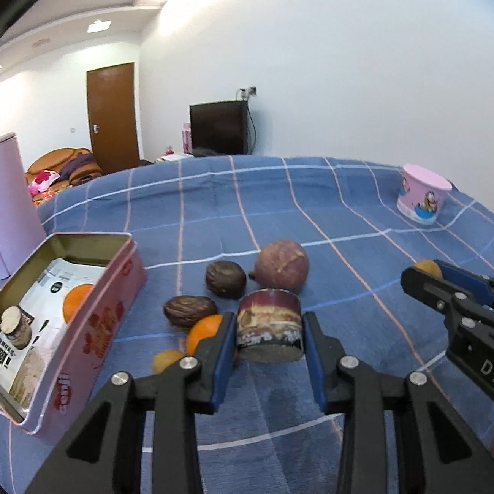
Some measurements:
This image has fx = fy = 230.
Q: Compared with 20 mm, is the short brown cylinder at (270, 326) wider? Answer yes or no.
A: yes
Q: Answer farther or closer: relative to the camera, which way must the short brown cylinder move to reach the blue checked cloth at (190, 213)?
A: farther
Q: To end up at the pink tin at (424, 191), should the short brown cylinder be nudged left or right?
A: right
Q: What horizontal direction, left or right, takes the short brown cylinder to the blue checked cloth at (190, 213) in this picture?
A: left
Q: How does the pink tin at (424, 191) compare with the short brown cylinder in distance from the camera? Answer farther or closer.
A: farther
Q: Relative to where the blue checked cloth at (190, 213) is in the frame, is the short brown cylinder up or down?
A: down
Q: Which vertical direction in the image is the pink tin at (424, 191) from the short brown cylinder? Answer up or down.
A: up
